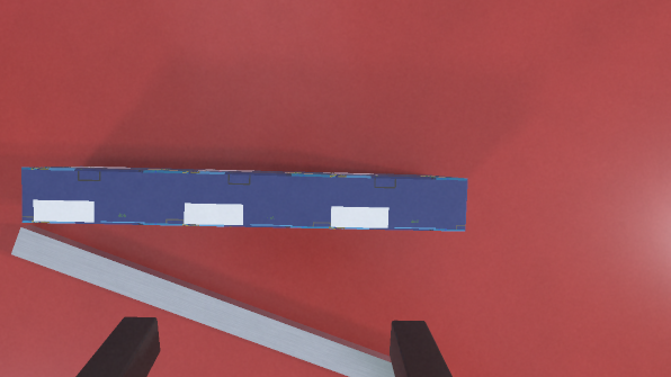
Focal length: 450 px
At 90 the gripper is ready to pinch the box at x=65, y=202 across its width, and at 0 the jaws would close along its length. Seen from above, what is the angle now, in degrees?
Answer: 1
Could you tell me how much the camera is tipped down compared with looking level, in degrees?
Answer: 84
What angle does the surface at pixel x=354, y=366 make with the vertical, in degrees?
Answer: 90
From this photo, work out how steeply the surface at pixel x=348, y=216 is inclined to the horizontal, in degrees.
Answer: 0
